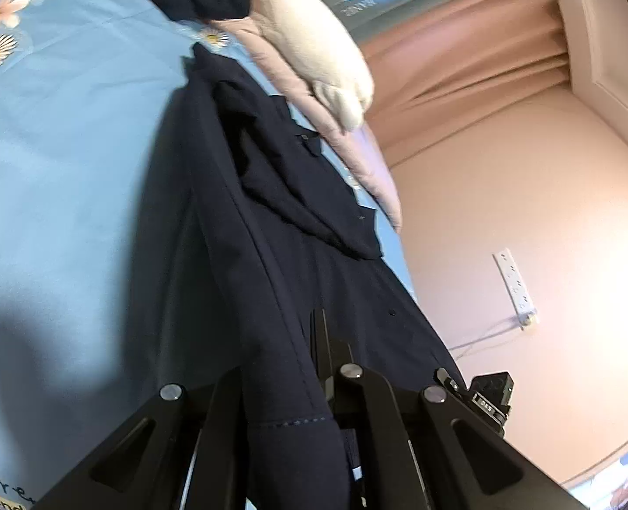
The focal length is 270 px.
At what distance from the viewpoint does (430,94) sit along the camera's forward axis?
47.34 inches

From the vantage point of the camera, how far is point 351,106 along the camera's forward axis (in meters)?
0.660

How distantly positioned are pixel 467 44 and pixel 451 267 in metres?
1.160

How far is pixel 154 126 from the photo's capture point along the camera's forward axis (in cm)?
21.7

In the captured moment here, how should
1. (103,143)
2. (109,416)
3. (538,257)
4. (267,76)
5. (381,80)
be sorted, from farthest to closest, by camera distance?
(381,80), (538,257), (267,76), (103,143), (109,416)

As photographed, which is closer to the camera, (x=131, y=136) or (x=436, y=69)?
(x=131, y=136)

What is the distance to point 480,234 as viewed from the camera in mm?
1166

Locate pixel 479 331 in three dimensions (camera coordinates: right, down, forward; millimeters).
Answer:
(734, 342, 1015)

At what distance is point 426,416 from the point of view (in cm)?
6.1

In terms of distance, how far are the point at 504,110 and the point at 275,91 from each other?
1.525 m

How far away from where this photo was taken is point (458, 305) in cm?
111.6

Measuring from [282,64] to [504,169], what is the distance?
127.2cm

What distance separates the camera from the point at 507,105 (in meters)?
1.156

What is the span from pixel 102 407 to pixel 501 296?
132.1 cm

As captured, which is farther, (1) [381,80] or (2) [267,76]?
(1) [381,80]

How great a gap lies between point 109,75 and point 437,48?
1414mm

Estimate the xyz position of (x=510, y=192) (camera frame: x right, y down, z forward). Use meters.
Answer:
(1.018, -0.321, 1.112)

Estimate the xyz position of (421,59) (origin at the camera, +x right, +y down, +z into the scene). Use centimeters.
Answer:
(54.4, -97.9, 102.8)

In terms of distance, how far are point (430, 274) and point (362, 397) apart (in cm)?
130.8

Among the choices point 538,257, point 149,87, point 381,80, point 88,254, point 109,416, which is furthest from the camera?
point 381,80

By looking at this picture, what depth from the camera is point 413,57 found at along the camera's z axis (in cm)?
102.8

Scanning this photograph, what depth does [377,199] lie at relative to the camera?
926 mm

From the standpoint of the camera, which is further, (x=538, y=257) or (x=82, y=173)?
(x=538, y=257)
